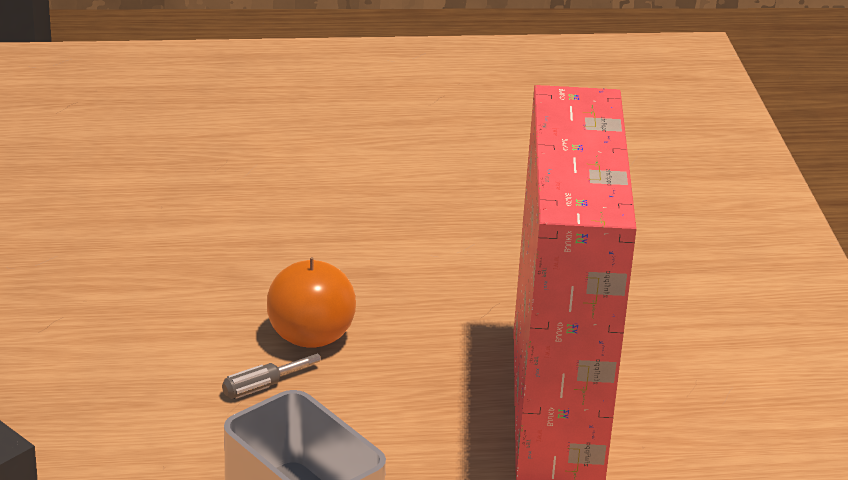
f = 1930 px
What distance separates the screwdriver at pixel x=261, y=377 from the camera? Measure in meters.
The camera is 1.37 m from the screwdriver at pixel x=261, y=377.
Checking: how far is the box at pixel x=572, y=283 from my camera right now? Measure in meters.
Looks like 1.21 m.
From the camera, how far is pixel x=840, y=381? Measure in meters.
Somewhere near 1.42 m.
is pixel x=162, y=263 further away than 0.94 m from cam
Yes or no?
yes
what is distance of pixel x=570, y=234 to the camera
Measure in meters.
I'd estimate 1.19 m.
